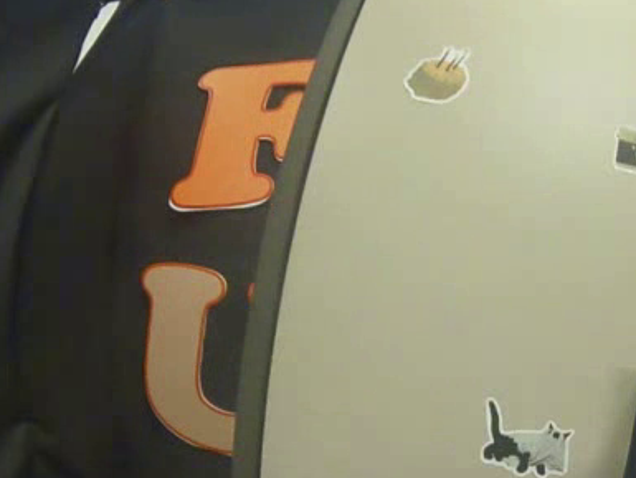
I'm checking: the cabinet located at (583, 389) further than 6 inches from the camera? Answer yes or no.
Yes
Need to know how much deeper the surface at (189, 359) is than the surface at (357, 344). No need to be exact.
22 inches
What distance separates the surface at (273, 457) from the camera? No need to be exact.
11 inches
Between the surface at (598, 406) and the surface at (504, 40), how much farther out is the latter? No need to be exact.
3 inches
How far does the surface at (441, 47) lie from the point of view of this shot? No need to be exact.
12 inches
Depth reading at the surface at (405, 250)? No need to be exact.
11 inches
